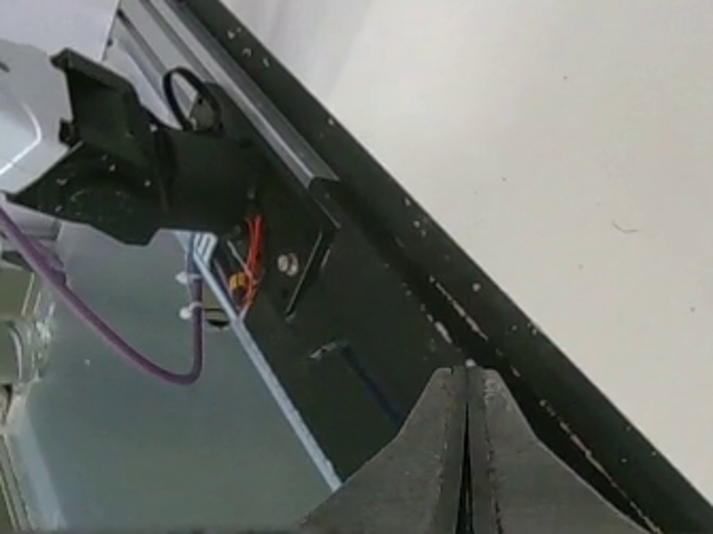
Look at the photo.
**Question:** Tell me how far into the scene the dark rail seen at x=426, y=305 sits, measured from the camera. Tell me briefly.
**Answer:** The depth of the dark rail seen at x=426, y=305 is 43.3 centimeters.

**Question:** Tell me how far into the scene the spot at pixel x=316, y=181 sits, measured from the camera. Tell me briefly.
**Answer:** The depth of the spot at pixel x=316, y=181 is 52.0 centimeters.

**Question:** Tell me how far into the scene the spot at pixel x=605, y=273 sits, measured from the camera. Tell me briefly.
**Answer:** The depth of the spot at pixel x=605, y=273 is 34.4 centimeters.

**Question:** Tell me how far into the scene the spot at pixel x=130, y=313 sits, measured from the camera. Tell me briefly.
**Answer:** The depth of the spot at pixel x=130, y=313 is 73.2 centimeters.

